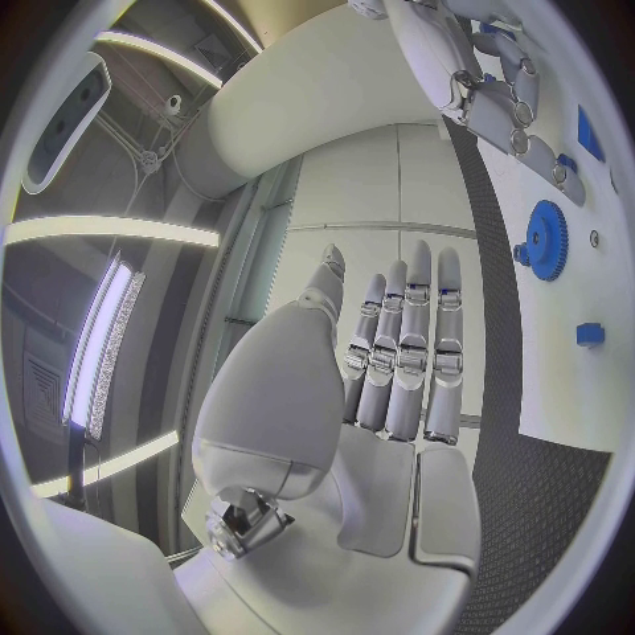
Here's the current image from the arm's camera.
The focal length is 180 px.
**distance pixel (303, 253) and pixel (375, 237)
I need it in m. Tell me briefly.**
Taking depth into account, pixel (303, 253) and pixel (375, 237) are 0.52 metres apart.

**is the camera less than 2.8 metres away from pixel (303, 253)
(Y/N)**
Y.

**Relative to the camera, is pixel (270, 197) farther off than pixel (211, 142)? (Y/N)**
Y.

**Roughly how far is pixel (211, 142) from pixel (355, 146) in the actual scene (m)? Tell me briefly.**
The distance from pixel (211, 142) to pixel (355, 146) is 1.34 metres.

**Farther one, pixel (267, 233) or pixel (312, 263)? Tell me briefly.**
Of pixel (267, 233) and pixel (312, 263), the one with the larger depth is pixel (267, 233).

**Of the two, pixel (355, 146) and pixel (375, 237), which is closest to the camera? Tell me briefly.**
Comparing how far pixel (355, 146) and pixel (375, 237) are from the camera, the nearer is pixel (375, 237).

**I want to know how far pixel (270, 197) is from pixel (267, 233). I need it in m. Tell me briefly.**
Pixel (267, 233) lies at a distance from pixel (270, 197) of about 0.49 metres.

